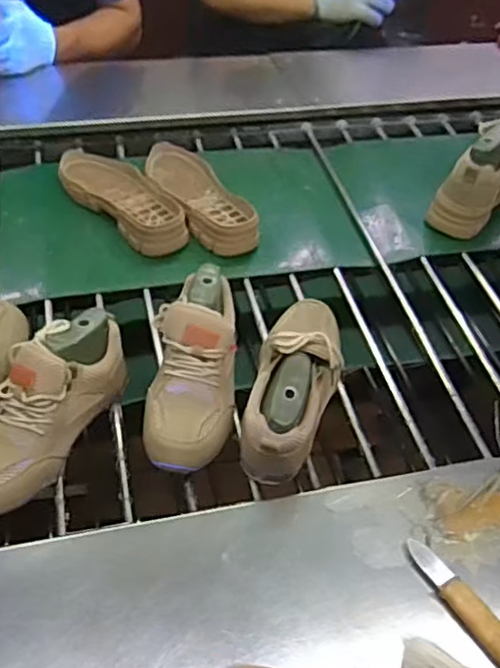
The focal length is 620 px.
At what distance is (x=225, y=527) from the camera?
1.943 ft

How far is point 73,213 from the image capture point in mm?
1030

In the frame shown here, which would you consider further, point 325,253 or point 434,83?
point 434,83

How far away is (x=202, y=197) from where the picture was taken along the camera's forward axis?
1.051m

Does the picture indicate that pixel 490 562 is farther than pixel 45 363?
No

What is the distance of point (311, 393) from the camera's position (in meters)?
0.674

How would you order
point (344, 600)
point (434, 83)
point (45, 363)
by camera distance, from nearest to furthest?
1. point (344, 600)
2. point (45, 363)
3. point (434, 83)

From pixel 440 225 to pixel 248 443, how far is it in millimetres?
554

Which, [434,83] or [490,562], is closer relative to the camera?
[490,562]

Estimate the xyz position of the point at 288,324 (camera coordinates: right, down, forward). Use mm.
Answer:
(48, 0, 797)

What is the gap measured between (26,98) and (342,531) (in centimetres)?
106.7

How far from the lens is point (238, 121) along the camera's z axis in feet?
4.135

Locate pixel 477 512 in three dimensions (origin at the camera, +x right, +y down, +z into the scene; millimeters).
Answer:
(236, 190, 620)

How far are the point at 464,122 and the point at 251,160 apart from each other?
0.448 meters

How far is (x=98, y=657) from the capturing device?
1.600 ft

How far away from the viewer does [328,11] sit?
149.8cm

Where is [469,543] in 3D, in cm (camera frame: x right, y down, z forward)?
(22.0, 21.4, 59.0)

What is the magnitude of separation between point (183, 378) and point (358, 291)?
31.15 inches

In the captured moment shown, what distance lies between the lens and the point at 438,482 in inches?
25.57

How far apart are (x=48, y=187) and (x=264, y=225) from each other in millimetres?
350

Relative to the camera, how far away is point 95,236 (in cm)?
99.6

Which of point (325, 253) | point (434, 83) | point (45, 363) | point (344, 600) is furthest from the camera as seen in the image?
point (434, 83)

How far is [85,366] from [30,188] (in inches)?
19.34
